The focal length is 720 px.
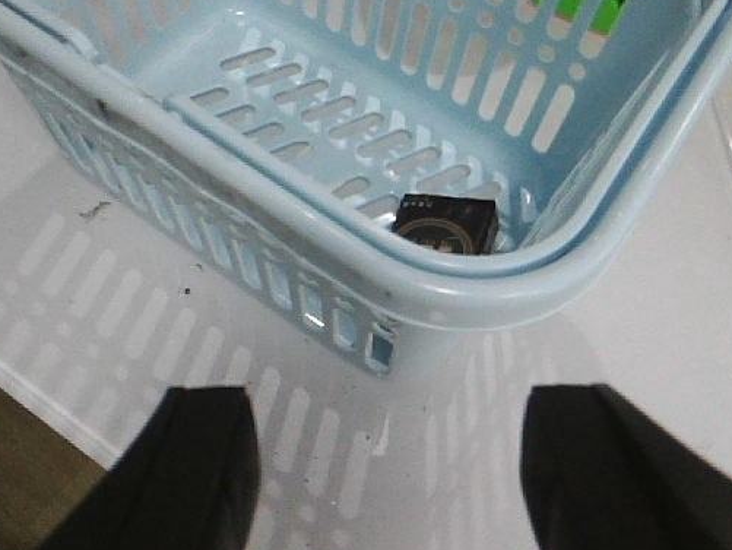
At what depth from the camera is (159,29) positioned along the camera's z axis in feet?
1.440

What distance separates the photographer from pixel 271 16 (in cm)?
47.5

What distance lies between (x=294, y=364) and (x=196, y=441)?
0.289 metres

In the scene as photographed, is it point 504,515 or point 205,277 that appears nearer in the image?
point 504,515

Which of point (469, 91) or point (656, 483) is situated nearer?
point (656, 483)

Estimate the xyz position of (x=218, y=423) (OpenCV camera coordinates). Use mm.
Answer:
(-20, 20, 101)

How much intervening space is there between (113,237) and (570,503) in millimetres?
365

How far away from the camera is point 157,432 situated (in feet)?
0.327

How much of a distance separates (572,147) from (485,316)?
0.218m

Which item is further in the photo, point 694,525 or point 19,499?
point 19,499

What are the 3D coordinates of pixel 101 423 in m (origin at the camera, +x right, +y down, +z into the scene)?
(-0.131, 0.073, 0.363)

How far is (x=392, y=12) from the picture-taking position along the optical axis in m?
0.428

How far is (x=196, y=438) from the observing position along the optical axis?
98 millimetres

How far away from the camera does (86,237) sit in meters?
0.407

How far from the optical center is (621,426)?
3.87 inches

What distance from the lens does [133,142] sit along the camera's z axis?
9.39 inches

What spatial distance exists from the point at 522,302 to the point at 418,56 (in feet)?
0.904

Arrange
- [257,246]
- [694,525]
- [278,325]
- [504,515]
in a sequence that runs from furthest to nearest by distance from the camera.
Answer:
[278,325], [504,515], [257,246], [694,525]

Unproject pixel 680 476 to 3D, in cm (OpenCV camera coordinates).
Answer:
(3.6, 2.3, 8.4)

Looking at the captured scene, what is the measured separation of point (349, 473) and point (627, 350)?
0.170 metres

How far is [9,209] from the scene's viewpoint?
0.411 meters

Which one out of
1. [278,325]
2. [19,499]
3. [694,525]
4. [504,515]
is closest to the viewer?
[694,525]

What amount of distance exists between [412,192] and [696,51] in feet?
0.649
